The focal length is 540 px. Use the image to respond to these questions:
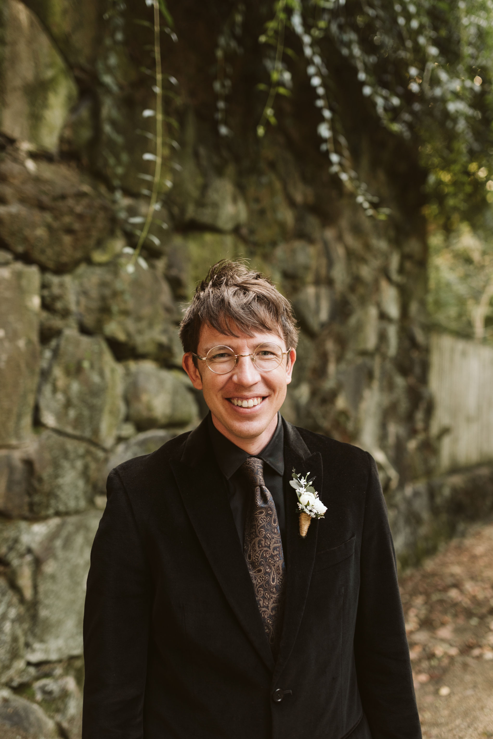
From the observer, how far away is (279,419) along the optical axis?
4.74 feet

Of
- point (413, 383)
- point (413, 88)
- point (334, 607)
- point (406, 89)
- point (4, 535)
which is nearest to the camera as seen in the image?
point (334, 607)

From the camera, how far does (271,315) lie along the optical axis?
1288mm

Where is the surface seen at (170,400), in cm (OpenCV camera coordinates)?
(-37, 15, 266)

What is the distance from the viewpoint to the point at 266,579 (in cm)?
123

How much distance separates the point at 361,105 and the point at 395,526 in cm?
314

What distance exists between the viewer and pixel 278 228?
340 cm

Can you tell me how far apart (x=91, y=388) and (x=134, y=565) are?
121 centimetres

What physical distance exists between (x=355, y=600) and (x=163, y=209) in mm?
1984

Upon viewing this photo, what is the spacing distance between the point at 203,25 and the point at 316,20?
0.61 meters

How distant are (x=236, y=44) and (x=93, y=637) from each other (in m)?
2.77

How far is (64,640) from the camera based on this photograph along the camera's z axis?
2152 millimetres

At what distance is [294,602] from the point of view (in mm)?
1190

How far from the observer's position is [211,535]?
122cm

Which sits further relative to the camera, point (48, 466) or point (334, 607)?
point (48, 466)

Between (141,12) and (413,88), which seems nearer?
(141,12)

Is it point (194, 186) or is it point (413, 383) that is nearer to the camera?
point (194, 186)

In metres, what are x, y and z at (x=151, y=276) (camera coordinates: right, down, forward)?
(-0.45, -0.44, 2.58)

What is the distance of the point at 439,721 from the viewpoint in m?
2.59

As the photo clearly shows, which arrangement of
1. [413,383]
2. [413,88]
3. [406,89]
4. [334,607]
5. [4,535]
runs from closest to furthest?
[334,607]
[4,535]
[413,88]
[406,89]
[413,383]

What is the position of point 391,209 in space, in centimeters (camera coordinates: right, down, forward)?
(118, -131, 446)

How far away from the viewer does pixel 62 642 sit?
214 centimetres

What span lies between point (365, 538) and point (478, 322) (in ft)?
32.1
